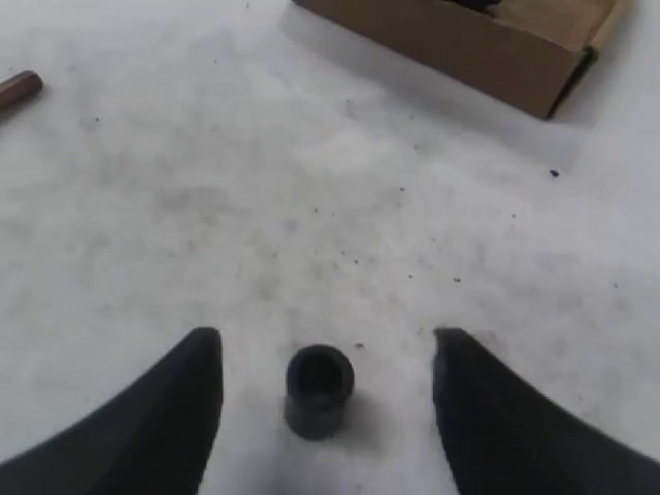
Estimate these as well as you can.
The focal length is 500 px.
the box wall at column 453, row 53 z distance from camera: 0.237 m
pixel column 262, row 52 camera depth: 0.252 m
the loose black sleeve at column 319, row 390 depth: 0.135 m
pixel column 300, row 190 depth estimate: 0.205 m
